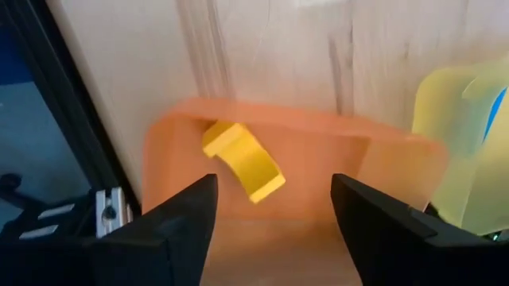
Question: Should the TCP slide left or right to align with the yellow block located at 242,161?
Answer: Left.

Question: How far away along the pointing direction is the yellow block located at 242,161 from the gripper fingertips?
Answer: 76 mm.

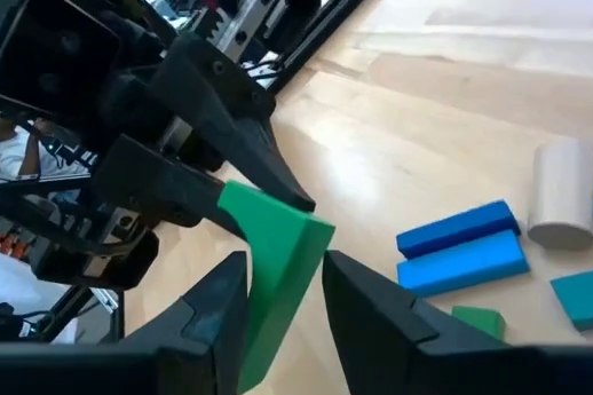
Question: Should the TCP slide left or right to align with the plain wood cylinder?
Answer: Right.

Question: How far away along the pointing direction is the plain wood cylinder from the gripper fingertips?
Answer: 93 mm.

